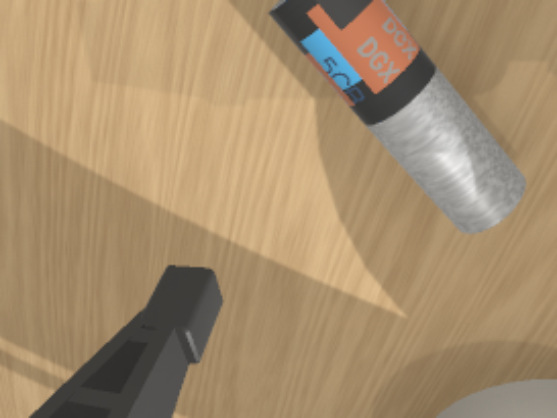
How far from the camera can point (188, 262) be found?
196mm

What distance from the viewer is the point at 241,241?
0.613 ft

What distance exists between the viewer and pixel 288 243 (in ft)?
0.602

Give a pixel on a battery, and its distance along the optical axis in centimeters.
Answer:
[400, 94], 12.9 centimeters

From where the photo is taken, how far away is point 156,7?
153 mm

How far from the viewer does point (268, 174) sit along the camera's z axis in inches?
6.76

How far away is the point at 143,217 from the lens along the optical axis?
0.191 metres

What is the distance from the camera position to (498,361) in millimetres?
194
